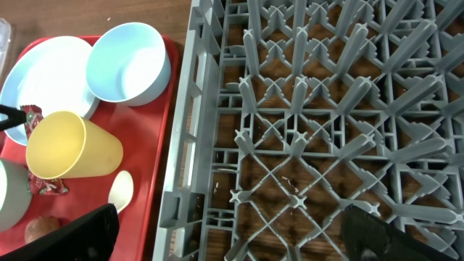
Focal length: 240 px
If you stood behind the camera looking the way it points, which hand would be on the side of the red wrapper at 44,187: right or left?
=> Left.
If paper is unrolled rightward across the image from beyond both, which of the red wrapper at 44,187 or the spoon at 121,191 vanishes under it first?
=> The red wrapper.
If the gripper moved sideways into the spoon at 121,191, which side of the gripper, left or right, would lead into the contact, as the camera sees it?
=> Left.
